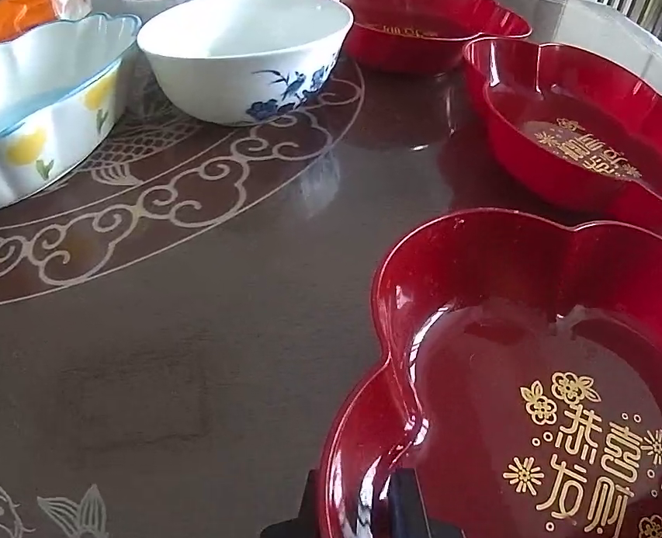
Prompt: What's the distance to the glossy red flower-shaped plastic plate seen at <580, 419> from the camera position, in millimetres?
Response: 137 mm

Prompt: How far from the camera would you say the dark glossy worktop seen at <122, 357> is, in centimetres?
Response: 15.8 cm

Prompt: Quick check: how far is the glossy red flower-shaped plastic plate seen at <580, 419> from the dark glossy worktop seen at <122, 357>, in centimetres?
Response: 16.0 cm

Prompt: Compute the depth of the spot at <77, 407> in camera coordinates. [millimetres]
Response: 144 mm

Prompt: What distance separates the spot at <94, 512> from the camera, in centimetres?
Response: 12.1 cm

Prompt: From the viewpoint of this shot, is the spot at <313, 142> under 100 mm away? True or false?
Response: False

